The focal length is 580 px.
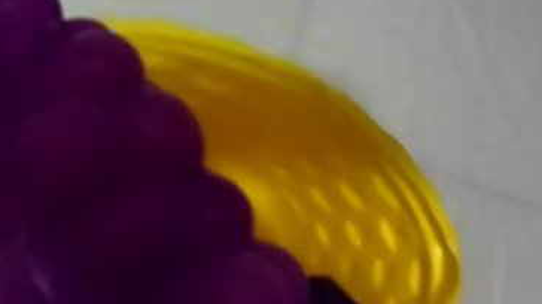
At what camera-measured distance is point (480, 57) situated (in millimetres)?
326

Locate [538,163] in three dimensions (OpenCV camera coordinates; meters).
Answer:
(0.166, 0.006, 0.332)

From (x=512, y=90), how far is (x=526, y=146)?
0.035 m

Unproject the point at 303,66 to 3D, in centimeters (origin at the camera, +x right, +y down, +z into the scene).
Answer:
(1.6, -4.3, 29.1)

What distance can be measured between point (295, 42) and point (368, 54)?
0.041 metres

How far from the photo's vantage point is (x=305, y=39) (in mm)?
293

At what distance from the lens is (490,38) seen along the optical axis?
0.331 m

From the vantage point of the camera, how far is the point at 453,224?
0.307 meters

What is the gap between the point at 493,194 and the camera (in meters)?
0.318

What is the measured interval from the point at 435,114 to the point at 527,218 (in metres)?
0.089

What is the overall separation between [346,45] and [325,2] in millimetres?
25

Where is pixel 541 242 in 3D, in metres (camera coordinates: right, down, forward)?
(0.167, 0.054, 0.326)

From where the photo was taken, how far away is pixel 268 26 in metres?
0.287

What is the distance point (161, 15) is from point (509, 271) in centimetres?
24.1

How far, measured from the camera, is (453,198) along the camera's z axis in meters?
0.309

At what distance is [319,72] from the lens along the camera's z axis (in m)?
0.293

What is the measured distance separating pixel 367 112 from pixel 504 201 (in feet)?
0.335

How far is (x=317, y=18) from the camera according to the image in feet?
0.971
